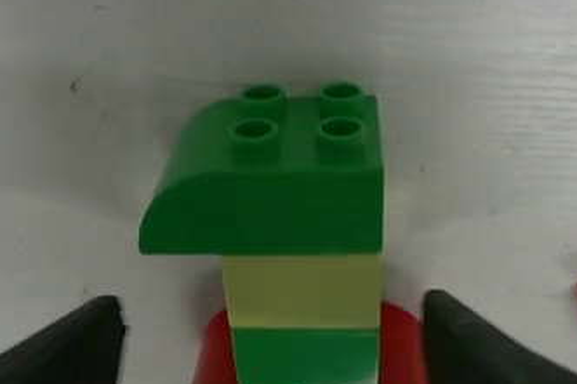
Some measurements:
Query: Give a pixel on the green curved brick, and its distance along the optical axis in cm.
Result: [277, 172], 11.6cm
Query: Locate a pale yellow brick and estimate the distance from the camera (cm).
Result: [299, 287], 13.6cm
